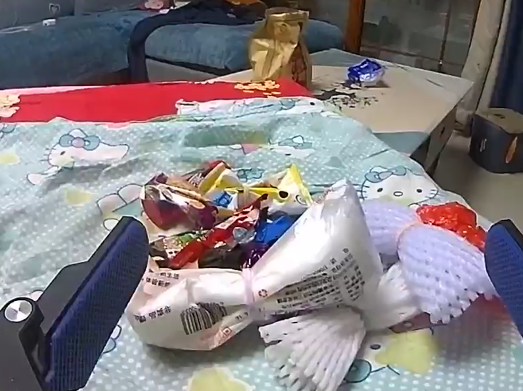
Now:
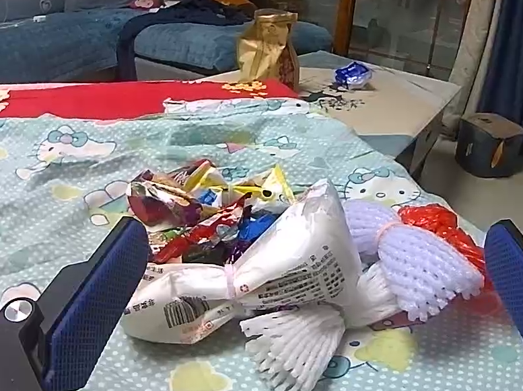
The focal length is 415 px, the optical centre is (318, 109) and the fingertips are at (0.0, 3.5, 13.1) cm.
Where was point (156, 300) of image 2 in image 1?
[172, 306]
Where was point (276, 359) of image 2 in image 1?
[297, 365]
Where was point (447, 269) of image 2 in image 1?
[469, 270]
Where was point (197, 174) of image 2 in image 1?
[212, 176]
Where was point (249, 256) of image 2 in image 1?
[267, 260]
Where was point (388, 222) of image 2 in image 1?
[408, 222]
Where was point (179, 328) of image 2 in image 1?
[196, 334]
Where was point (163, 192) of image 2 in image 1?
[177, 195]
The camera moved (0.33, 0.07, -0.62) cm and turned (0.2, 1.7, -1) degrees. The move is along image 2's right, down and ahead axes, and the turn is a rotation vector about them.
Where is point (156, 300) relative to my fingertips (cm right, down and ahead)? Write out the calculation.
Same point in image 1: (172, 306)
Lens distortion: too large to triangulate
Estimated depth ~ 20.3 cm
Right of the camera ~ -9.2 cm
Down from the camera ~ 10.8 cm
From the fingertips = (right, down, depth) - fingertips = (-9.2, 10.8, 20.3) - (0.0, 3.5, 13.1) = (-9.2, 7.3, 7.2) cm
Would the fingertips close on that exact spot? no
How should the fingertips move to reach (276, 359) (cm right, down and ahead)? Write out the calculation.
Same point in image 1: (297, 365)
Lens distortion: too large to triangulate
Estimated depth ~ 19.2 cm
Right of the camera ~ -2.2 cm
Down from the camera ~ 13.4 cm
From the fingertips = (right, down, depth) - fingertips = (-2.2, 13.4, 19.2) - (0.0, 3.5, 13.1) = (-2.2, 9.9, 6.1) cm
Would the fingertips close on that exact spot? no
